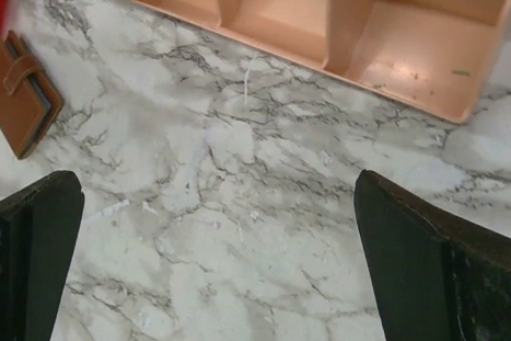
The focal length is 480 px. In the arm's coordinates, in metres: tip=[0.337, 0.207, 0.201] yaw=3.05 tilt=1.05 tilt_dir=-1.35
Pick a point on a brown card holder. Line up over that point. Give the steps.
Brown card holder: pixel (25, 112)
Going straight down, the gripper lands at: (362, 171)
Error right in the image: about -0.305 m
Error up in the image: about 0.056 m
Image right, in the arm's axes = (cos(yaw), sin(yaw)) = (cos(3.05), sin(3.05)) = (-0.996, 0.091)
Image up, in the arm's axes = (-sin(yaw), cos(yaw)) = (-0.091, -0.996)
Move = error right * image right + error up * image up = -0.305 * (-0.996, 0.091) + 0.056 * (-0.091, -0.996) = (0.299, -0.084) m
Goal = tip + move = (0.337, 0.207) + (0.299, -0.084) = (0.636, 0.123) m
Length of the move = sqrt(0.299^2 + (-0.084)^2) = 0.311 m
Lined up to begin with (within 0.02 m)? 0.311 >= 0.02, so no
